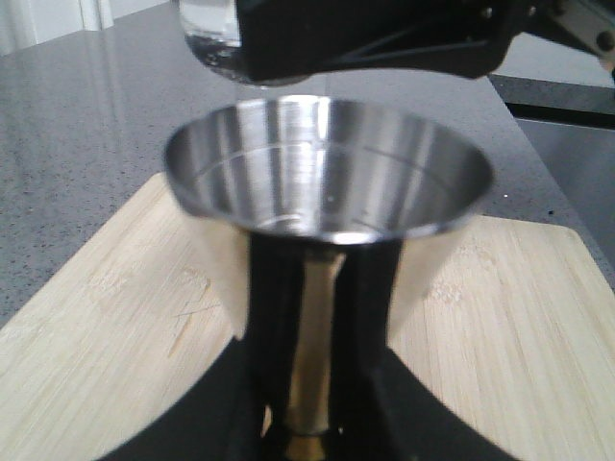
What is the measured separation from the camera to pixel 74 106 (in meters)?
0.47

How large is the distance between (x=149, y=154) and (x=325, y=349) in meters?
0.36

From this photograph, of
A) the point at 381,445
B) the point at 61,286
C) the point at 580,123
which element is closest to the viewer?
the point at 381,445

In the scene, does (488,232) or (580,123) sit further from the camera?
(580,123)

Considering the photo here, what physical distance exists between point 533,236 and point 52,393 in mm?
263

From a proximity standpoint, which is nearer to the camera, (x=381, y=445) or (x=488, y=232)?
(x=381, y=445)

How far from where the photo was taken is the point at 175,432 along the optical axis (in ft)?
0.22

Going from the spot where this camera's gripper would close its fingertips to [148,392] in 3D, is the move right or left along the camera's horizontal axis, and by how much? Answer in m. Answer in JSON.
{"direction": "left", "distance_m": 0.059}

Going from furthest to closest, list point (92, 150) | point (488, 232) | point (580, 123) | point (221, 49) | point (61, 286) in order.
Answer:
point (580, 123)
point (92, 150)
point (488, 232)
point (61, 286)
point (221, 49)

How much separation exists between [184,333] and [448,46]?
0.15 metres

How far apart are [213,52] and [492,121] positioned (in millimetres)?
465

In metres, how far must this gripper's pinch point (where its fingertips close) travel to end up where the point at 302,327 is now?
0.06

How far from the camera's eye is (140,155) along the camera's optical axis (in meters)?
0.39

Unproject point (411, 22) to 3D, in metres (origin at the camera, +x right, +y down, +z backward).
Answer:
(0.026, -0.048, -0.121)

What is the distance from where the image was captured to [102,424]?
16.4 centimetres

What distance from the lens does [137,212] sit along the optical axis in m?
0.28

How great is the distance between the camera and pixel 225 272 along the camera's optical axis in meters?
0.06

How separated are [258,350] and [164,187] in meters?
0.25

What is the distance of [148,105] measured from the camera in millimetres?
487

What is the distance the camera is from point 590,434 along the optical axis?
0.18 meters

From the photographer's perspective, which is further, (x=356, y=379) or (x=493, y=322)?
(x=493, y=322)

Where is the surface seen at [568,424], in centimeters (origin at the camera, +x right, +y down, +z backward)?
(9.7, 8.0, -17.9)

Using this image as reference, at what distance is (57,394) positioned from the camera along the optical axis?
173 millimetres

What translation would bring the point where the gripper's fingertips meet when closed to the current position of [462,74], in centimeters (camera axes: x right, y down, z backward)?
(4.2, -7.0, -1.3)

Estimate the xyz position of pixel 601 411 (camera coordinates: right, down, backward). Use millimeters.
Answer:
(114, 78, -185)

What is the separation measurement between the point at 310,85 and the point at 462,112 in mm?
184

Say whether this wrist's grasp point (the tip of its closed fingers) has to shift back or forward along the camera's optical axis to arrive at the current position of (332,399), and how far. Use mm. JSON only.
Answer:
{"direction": "back", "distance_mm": 38}
